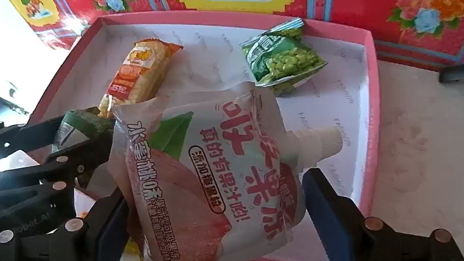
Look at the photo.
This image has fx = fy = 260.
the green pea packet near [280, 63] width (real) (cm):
4.5
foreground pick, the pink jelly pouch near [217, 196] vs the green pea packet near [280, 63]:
pink jelly pouch
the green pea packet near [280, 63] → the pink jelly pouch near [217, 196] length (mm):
115
